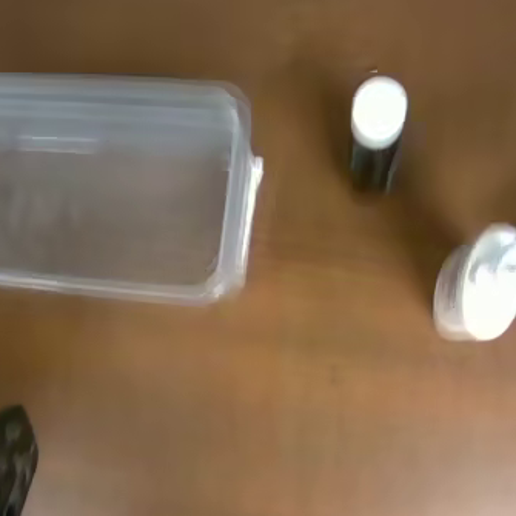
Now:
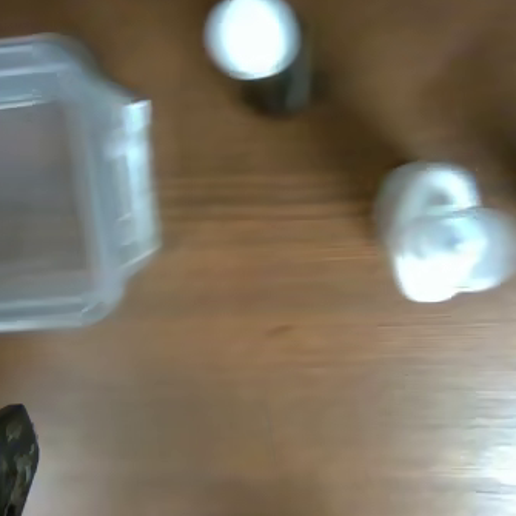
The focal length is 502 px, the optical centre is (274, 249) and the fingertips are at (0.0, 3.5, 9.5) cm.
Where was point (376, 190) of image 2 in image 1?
[436, 270]
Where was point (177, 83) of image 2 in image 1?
[290, 159]
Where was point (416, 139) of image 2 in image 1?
[476, 229]
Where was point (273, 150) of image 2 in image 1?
[356, 226]
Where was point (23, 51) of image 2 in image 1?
[206, 90]
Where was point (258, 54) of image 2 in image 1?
[382, 124]
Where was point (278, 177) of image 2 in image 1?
[356, 248]
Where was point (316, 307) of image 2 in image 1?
[369, 361]
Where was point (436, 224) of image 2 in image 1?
[500, 254]
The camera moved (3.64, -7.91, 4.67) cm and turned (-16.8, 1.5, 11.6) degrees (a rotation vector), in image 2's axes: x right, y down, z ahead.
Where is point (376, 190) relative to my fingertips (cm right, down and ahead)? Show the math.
Same point in image 1: (436, 270)
Lens distortion: small
Corrected for the turn = (436, 270) rotated by (16.8, -1.5, -11.6) degrees = (414, 88)
Parallax in y = 88 − 190 = -102 px
Pixels from centre = 88 − 249 = -161 px
Depth = (focal length × move down − pixels from centre × move ahead) ÷ parallax = (502 × (-7.91) − (-161) × 4.67) ÷ (-102) = (-3970.82 − (-751.87)) ÷ (-102) = -3218.95 ÷ (-102) = 31.6 cm
Right of the camera = (x − centre x) × depth ÷ focal length = (376 − 274) × 31.6 ÷ 502 = 6.4 cm
Down from the camera = (y − centre y) × depth ÷ focal length = (190 − 249) × 31.6 ÷ 502 = -3.7 cm
From the fingertips = (right, down, depth) − fingertips = (6.4, -3.7, 31.6) − (0.0, 3.5, 9.5) = (6.4, -7.2, 22.1) cm
Would the fingertips close on that exact spot? no
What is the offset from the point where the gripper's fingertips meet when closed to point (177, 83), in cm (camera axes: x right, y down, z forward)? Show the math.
Same point in image 1: (290, 159)
Lens distortion: small
Corrected for the turn = (290, 159) rotated by (16.8, -1.5, -11.6) degrees = (241, -6)
Parallax in y = -6 − 83 = -89 px
Pixels from centre = -6 − 249 = -255 px
Depth = (focal length × move down − pixels from centre × move ahead) ÷ parallax = (502 × (-7.91) − (-255) × 4.67) ÷ (-89) = (-3970.82 − (-1190.85)) ÷ (-89) = -2779.97 ÷ (-89) = 31.2 cm
Right of the camera = (x − centre x) × depth ÷ focal length = (177 − 274) × 31.2 ÷ 502 = -6.0 cm
Down from the camera = (y − centre y) × depth ÷ focal length = (83 − 249) × 31.2 ÷ 502 = -10.3 cm
From the fingertips = (right, down, depth) − fingertips = (-6.0, -10.3, 31.2) − (0.0, 3.5, 9.5) = (-6.0, -13.8, 21.7) cm
Would the fingertips close on that exact spot? no
